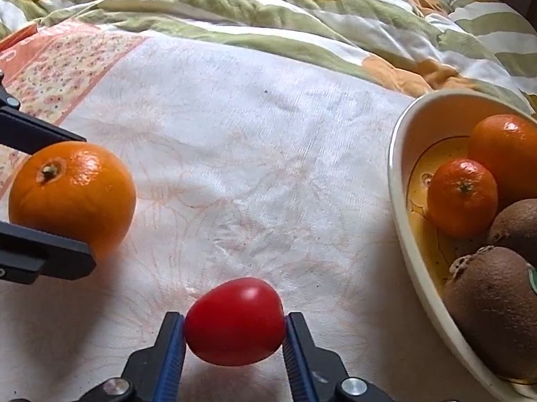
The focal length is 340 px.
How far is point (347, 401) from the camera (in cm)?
7.1
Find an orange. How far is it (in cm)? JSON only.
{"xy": [73, 190], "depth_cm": 11.4}
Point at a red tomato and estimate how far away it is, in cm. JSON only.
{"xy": [235, 324], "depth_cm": 10.2}
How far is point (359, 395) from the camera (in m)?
0.072
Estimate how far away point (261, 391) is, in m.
0.126
